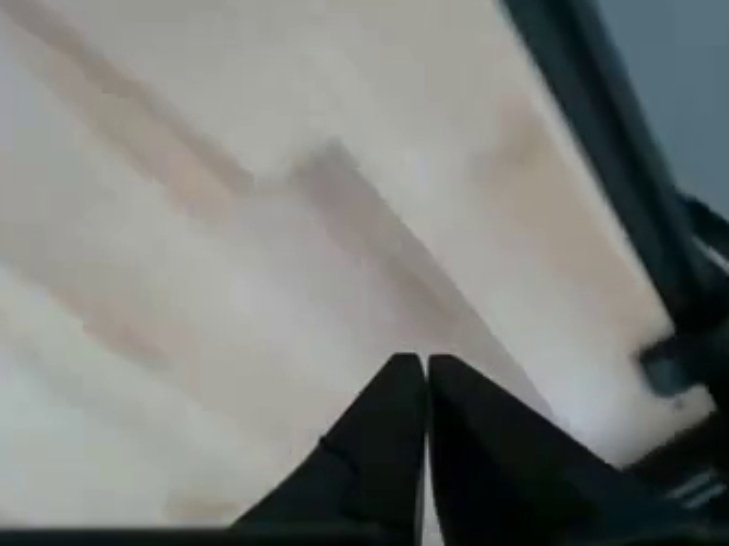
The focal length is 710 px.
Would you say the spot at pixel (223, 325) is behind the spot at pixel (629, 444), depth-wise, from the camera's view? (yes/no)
no
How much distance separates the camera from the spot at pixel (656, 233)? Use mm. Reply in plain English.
The spot at pixel (656, 233) sits about 230 millimetres away.
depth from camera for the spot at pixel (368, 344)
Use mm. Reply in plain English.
Roughly 228 millimetres.
